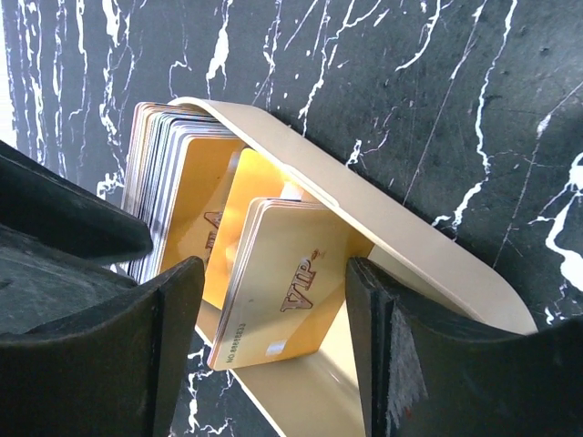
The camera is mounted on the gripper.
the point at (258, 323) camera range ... 14.3 centimeters.
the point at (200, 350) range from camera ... 25.8 centimeters.
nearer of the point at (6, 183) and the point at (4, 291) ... The point at (4, 291).
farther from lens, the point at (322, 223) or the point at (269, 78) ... The point at (269, 78).
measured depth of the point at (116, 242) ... 13.6 centimeters.
